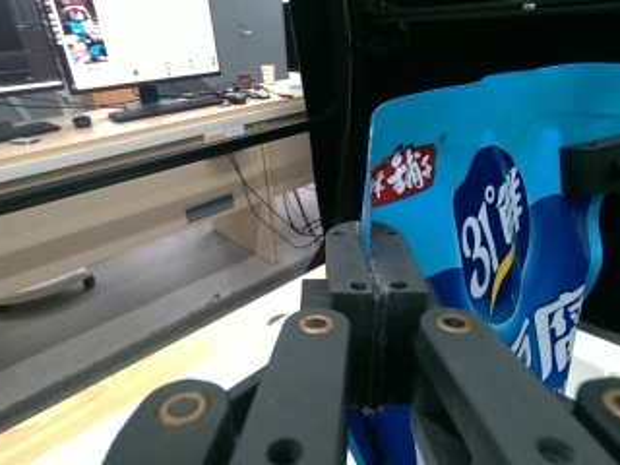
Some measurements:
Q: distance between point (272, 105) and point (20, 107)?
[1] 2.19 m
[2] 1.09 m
2
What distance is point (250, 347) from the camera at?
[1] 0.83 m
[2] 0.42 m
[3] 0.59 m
3
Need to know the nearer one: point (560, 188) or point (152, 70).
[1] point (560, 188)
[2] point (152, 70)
1
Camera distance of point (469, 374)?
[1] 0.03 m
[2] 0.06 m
2
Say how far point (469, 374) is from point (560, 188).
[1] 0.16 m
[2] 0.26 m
1
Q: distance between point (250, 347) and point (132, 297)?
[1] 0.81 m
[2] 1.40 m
2
